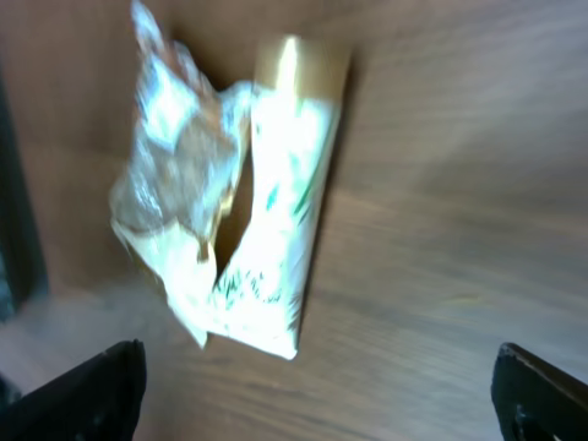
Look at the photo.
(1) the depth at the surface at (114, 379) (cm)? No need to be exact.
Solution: Roughly 8cm from the viewpoint.
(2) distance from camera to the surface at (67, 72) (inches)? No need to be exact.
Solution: 15in.
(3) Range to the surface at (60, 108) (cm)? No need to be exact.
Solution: Depth: 41cm.
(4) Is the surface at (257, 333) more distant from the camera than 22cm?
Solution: yes
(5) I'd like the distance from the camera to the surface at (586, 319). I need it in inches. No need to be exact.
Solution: Depth: 7in.
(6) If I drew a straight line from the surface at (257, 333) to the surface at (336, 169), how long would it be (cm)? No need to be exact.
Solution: My estimate is 13cm.
